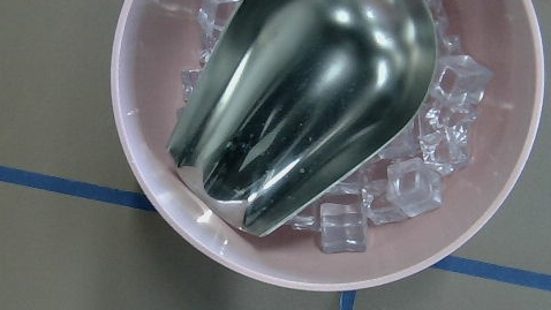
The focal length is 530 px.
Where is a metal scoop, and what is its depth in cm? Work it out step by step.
Location: (316, 75)
Edges: (239, 8), (414, 113)
Size in pixels = √((414 − 239)² + (113 − 8)²) = 204 px
Physical size ≈ 9.7 cm
Distance = focal length × physical size / size in pixels = 530 × 9.7 / 204 = 25.2 cm
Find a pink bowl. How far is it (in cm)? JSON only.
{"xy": [488, 0], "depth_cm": 27.0}
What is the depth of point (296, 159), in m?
0.275
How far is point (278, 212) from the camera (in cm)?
28.0
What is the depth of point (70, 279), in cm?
35.2
